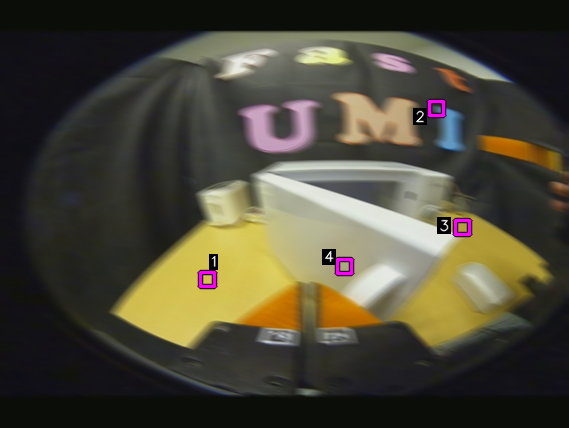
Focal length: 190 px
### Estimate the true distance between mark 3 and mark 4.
Approximately 24.4 inches.

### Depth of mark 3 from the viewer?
Approximately 17.4 inches.

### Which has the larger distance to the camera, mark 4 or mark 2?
Mark 2.

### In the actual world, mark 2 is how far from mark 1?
Approximately 43.9 inches.

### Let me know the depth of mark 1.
Approximately 14.7 inches.

